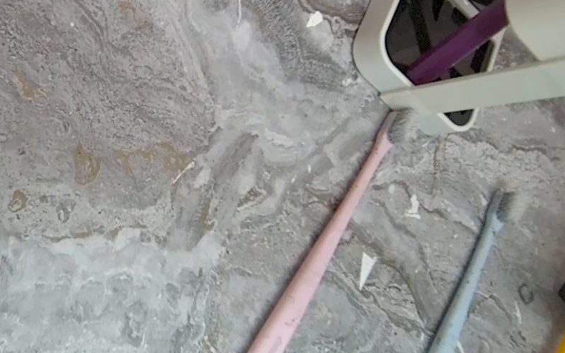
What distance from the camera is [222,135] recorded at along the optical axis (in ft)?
0.811

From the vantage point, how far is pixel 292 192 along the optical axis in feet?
0.893

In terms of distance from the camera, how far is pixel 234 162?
25.1cm

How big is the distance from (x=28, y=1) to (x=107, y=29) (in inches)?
1.53

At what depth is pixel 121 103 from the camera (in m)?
0.213

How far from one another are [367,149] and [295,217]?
0.063 m

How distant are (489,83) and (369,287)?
11.4 cm

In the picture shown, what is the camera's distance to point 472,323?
0.352 m

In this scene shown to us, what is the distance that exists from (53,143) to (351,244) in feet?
0.567

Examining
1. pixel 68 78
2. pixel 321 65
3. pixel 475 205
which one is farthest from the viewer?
pixel 475 205

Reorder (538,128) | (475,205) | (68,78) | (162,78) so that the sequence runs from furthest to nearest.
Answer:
(538,128)
(475,205)
(162,78)
(68,78)

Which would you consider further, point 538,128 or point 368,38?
point 538,128

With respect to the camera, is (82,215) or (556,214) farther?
(556,214)

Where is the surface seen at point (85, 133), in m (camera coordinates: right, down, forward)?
(-0.086, -0.017, 0.201)

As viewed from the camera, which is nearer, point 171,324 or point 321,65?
point 171,324

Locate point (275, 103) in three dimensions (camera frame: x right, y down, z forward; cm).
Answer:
(-0.5, -3.6, 26.8)

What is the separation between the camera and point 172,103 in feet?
0.753

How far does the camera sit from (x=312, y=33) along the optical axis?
28.5cm

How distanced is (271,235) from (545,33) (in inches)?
5.47

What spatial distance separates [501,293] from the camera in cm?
36.9

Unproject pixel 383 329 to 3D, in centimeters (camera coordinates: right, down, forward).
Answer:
(4.8, 7.6, 30.7)

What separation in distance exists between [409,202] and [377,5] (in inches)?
4.28

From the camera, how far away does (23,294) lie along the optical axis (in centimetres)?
18.4
